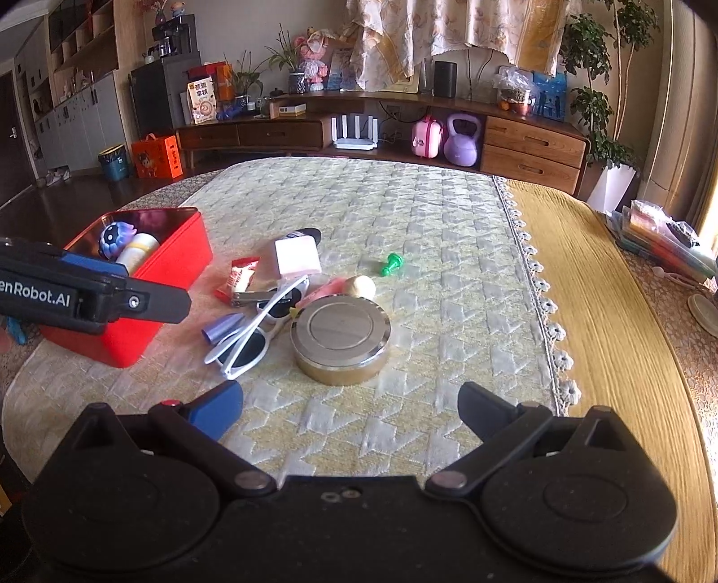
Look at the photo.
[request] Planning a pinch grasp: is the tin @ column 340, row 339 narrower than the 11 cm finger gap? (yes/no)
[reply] yes
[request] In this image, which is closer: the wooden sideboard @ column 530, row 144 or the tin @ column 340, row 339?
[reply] tin
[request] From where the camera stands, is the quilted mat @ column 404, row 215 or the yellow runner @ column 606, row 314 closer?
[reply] yellow runner
